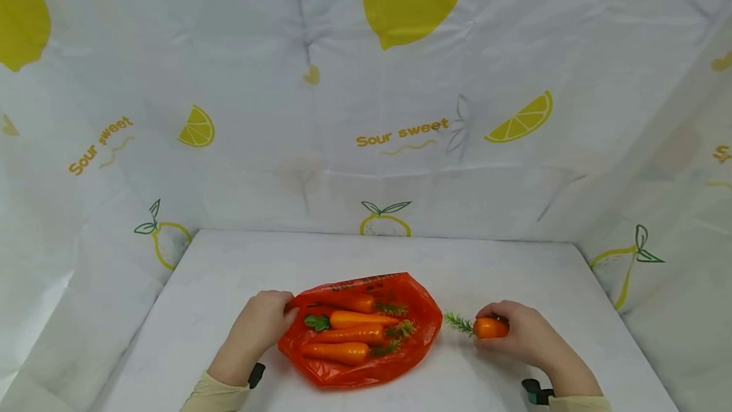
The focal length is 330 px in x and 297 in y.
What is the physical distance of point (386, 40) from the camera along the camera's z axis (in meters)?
0.50

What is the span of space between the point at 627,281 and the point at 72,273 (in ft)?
3.35

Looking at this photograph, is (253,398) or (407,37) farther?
(253,398)

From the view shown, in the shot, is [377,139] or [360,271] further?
[360,271]

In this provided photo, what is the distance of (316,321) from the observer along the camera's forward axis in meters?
0.67

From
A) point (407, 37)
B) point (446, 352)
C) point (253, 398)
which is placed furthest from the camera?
point (446, 352)

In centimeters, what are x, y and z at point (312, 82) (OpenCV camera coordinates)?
(-9.2, -23.3, 56.1)

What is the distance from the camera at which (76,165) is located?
0.56 metres

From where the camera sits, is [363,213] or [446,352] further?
[363,213]

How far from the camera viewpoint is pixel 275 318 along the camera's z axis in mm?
534

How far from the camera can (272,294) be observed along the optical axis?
0.56 meters

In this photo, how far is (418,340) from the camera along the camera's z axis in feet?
2.01

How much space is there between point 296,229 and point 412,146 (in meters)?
0.41

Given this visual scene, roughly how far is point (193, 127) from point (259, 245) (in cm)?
37.4

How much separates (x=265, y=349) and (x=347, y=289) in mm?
192

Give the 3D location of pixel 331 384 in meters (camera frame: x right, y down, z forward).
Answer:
(-0.061, 0.349, 0.585)

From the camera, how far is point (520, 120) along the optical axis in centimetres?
63.9

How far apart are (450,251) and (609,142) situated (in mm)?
405

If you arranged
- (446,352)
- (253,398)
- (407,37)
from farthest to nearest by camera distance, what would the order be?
(446,352), (253,398), (407,37)

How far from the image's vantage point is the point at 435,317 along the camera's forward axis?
2.033 feet

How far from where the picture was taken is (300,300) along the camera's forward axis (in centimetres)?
62.1

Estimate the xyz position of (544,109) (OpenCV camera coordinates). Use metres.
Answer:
(0.310, -0.187, 0.620)

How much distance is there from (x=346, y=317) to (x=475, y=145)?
0.45 meters
